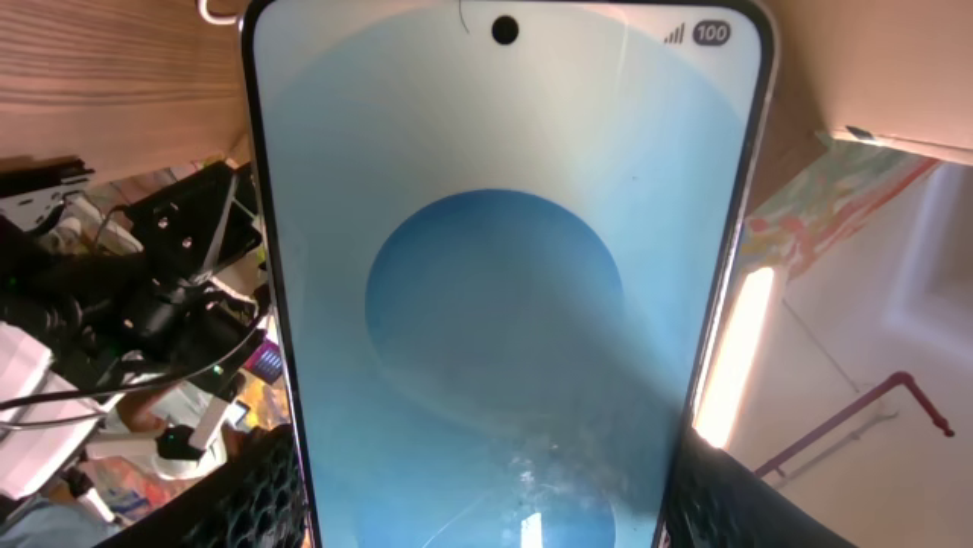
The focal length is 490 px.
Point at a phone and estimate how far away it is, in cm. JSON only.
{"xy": [505, 143], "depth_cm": 6.8}
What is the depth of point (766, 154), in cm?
89.9
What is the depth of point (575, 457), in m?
0.086
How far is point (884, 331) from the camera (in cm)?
219.8
